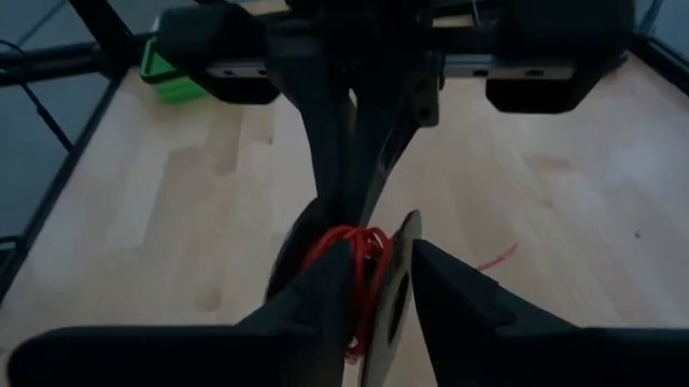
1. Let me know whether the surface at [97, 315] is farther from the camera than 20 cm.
yes
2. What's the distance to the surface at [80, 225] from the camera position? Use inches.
14.4 in
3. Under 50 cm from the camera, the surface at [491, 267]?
yes
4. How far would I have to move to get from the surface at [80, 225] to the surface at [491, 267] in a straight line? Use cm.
40.9 cm
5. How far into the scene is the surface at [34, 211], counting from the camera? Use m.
0.384 m
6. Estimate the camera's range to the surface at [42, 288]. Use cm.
32.0 cm
